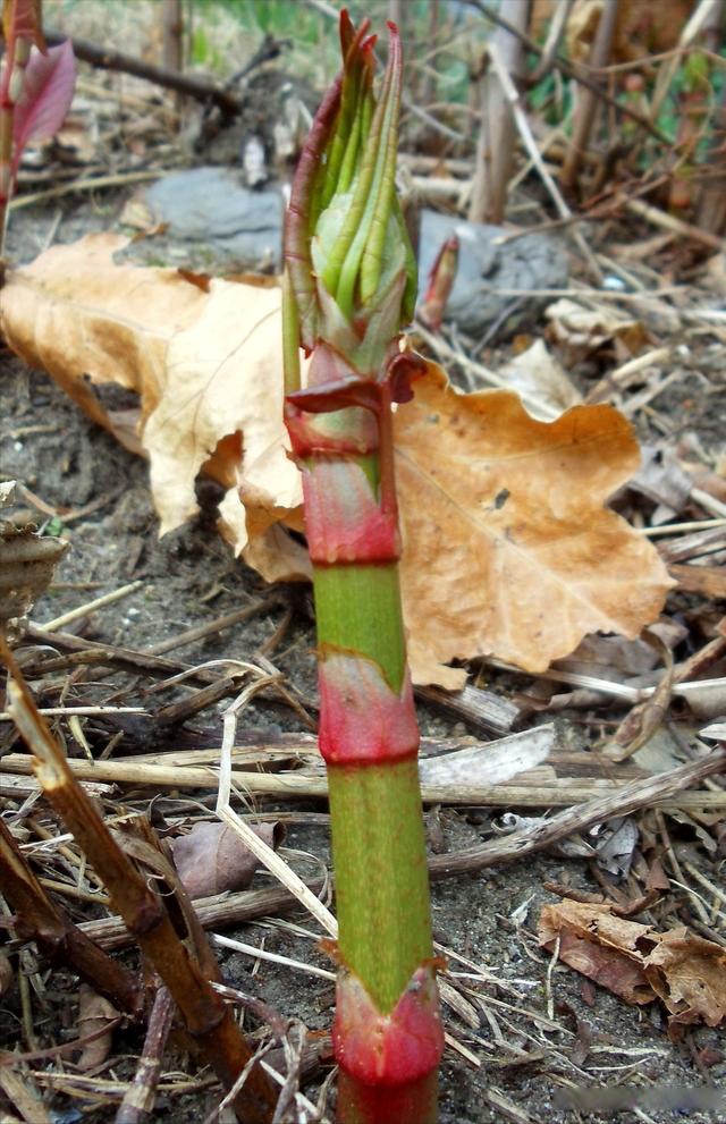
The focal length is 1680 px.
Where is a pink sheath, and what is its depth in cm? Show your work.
Pixel: (389, 1032)
Opposite edges: (334, 1045), (440, 1017)
Size in the image = sqrt((440 - 334)**2 + (1045 - 1017)**2) = 110 px
True size ~ 1.7 cm
Distance from the camera = focal length * true size / size in the image = 1680 * 1.7 / 110 = 26.0 cm
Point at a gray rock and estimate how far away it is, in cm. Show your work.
Pixel: (491, 273)
Opposite edges: (419, 244), (549, 298)
Size in the image = sqrt((549 - 419)**2 + (298 - 244)**2) = 141 px
True size ~ 5.5 cm
Distance from the camera = focal length * true size / size in the image = 1680 * 5.5 / 141 = 65.5 cm
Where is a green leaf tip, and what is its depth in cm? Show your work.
Pixel: (349, 203)
Opposite edges: (339, 336), (366, 19)
Size in the image = sqrt((366 - 339)**2 + (336 - 19)**2) = 318 px
True size ~ 4.9 cm
Distance from the camera = focal length * true size / size in the image = 1680 * 4.9 / 318 = 25.9 cm
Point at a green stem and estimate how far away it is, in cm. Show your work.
Pixel: (380, 875)
Opposite edges: (371, 766), (389, 1011)
Size in the image = sqrt((389 - 371)**2 + (1011 - 766)**2) = 246 px
True size ~ 3.9 cm
Distance from the camera = focal length * true size / size in the image = 1680 * 3.9 / 246 = 26.6 cm
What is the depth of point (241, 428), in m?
0.423
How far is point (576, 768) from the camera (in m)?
0.389
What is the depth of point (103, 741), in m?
0.368
